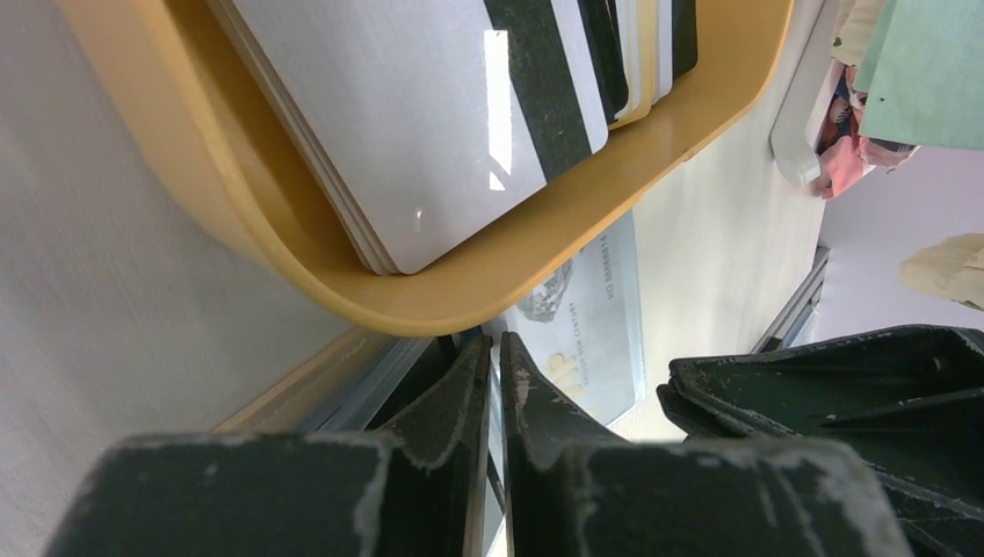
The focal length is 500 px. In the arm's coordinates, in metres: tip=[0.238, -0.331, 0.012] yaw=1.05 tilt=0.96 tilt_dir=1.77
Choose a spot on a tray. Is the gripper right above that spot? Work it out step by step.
Tray: pixel (486, 279)
Going straight down, the gripper lands at: (476, 336)
Error right in the image ~ -0.035 m
Error up in the image ~ 0.035 m
Image right, in the arm's axes = (cos(yaw), sin(yaw)) = (cos(1.05), sin(1.05)) = (0.498, 0.867)
Image up, in the arm's axes = (-sin(yaw), cos(yaw)) = (-0.867, 0.498)
Move = error right * image right + error up * image up = -0.035 * (0.498, 0.867) + 0.035 * (-0.867, 0.498) = (-0.048, -0.013) m
New position = tip + move = (0.238, -0.331) + (-0.048, -0.013) = (0.190, -0.344) m
Distance to move = sqrt((-0.048)**2 + (-0.013)**2) = 0.050 m
Lined up (within 0.02 m)? 0.050 >= 0.02, so no
